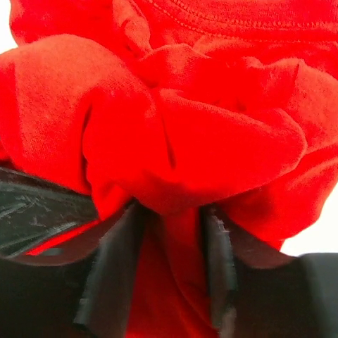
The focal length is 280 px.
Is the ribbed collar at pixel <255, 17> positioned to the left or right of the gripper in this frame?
right
